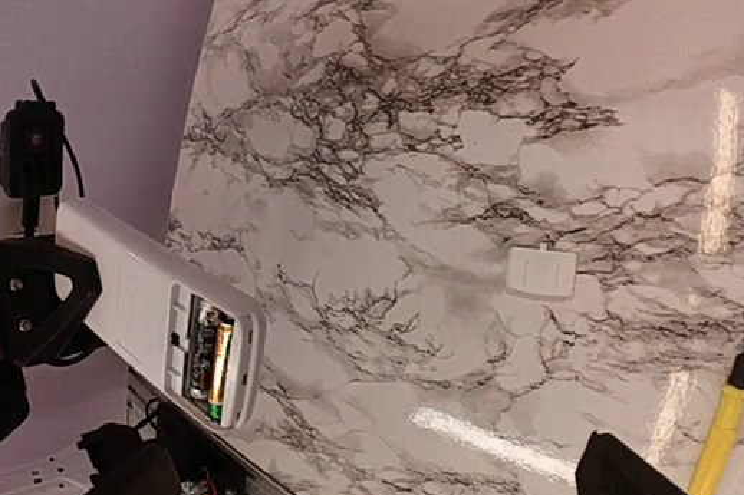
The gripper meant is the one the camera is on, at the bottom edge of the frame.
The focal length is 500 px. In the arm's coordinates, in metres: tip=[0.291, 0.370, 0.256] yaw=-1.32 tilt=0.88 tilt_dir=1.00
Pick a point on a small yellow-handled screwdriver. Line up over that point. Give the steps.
Small yellow-handled screwdriver: at (721, 434)
Going straight down, the gripper lands at: (617, 345)
Offset right in the image ≈ 0.072 m
Offset up in the image ≈ -0.054 m
Image right, in the arm's axes = (cos(yaw), sin(yaw)) = (cos(-1.32), sin(-1.32)) = (0.248, -0.969)
Image up, in the arm's axes = (-sin(yaw), cos(yaw)) = (0.969, 0.248)
Move = offset right × image right + offset up × image up = 0.072 × (0.248, -0.969) + (-0.054) × (0.969, 0.248) = (-0.034, -0.083) m
Goal = tip + move = (0.291, 0.370) + (-0.034, -0.083) = (0.257, 0.287) m
Length of the move = √((-0.034)² + (-0.083)²) = 0.090 m
Lined up to begin with (within 0.02 m)? 0.090 ≥ 0.02, so no
